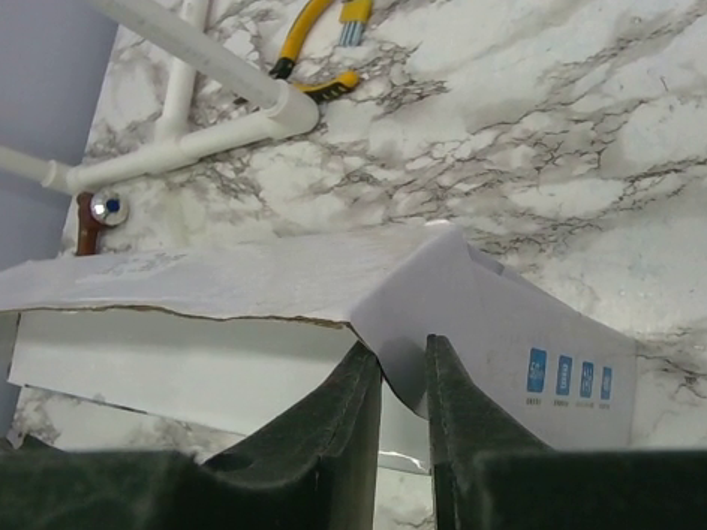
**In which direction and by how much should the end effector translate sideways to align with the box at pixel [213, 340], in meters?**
0.072 meters left, roughly.

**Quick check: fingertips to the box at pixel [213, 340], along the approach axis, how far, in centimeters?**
Looks like 3.7 centimeters.

